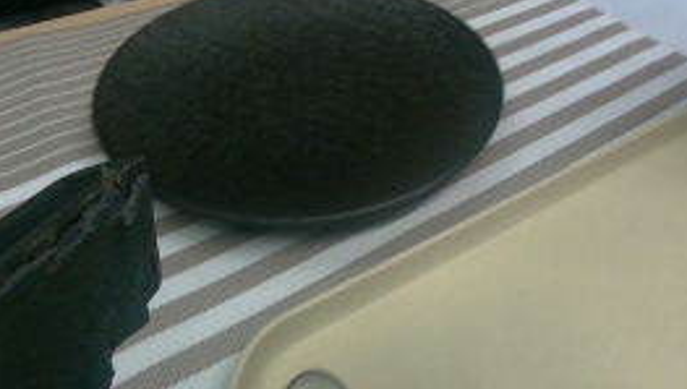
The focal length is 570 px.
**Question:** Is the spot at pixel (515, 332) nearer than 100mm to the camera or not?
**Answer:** No.

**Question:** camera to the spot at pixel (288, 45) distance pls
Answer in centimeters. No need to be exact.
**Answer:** 34cm.

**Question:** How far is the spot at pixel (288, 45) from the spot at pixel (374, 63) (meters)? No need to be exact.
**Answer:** 0.05m.

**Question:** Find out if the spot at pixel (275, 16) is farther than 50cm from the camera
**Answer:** No.

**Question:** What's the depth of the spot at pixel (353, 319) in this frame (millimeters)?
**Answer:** 217mm.

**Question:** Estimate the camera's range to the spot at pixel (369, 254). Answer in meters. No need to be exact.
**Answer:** 0.24m.

